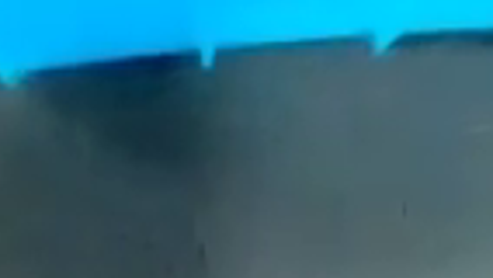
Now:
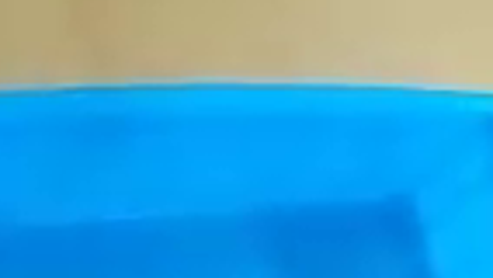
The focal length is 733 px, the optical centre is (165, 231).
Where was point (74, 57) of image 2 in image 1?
out of view
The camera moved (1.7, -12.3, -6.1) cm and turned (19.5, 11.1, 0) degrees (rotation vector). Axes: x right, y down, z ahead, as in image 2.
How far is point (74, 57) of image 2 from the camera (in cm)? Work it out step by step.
Same point in image 1: out of view, so can't triangulate
Depth by eye ≈ 114.2 cm
